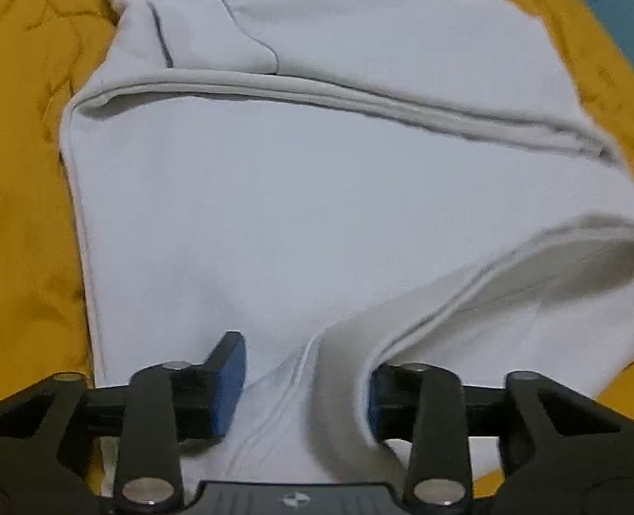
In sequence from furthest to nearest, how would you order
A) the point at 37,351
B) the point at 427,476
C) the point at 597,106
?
1. the point at 597,106
2. the point at 37,351
3. the point at 427,476

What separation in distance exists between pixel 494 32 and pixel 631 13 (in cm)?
150.6

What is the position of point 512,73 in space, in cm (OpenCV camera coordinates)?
(18.6, -17.0, 41.4)

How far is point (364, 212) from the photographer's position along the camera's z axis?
235mm

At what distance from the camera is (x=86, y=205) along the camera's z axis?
0.17 meters

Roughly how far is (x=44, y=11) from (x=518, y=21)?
1.655 feet

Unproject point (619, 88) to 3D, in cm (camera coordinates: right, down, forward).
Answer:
(44.5, -23.7, 59.0)

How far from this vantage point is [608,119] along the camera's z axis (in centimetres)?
48.5

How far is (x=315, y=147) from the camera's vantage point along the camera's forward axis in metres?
0.24

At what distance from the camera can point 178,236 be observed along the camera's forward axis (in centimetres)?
18.0

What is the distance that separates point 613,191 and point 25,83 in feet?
1.49

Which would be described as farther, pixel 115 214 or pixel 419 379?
pixel 115 214

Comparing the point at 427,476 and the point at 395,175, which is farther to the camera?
the point at 395,175

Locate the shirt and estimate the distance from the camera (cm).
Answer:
(326,158), 24.2 cm

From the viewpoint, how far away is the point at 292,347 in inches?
6.92

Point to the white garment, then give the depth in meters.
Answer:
(293, 198), 0.219 meters

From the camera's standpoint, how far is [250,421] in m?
0.15

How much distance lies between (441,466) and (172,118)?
18.9 centimetres

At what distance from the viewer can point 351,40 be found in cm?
31.4
